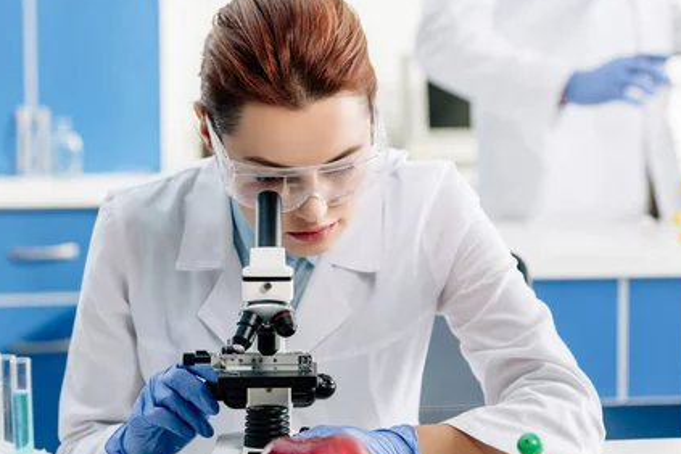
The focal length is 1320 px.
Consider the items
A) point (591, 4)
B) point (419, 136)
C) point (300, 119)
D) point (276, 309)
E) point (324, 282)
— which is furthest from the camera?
point (419, 136)

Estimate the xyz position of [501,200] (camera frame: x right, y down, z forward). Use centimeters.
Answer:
(47, -8, 382)

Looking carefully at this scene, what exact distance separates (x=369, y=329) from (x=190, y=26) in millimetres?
3032

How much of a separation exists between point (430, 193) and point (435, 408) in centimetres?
32

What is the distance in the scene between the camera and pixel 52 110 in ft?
13.8

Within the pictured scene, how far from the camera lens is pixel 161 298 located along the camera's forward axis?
1889 mm

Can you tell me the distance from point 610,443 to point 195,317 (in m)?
0.60

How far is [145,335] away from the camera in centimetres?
187

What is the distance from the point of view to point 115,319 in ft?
6.09

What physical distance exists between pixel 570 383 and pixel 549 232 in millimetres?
2014

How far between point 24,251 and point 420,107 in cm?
153

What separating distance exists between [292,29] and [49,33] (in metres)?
2.67

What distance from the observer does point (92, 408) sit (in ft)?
5.99

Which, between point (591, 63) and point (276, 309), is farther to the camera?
point (591, 63)

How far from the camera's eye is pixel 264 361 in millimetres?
1346

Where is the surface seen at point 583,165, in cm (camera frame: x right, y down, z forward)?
(71, -18, 386)

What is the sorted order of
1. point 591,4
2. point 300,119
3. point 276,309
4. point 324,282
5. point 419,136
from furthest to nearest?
point 419,136 → point 591,4 → point 324,282 → point 300,119 → point 276,309

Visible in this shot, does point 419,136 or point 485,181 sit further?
point 419,136

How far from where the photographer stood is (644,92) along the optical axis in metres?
3.67

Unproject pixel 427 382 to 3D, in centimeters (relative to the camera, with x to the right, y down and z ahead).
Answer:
(14, 24, 207)

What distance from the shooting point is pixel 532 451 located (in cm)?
130

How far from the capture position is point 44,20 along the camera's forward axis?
4.16m

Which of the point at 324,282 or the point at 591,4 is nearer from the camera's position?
the point at 324,282
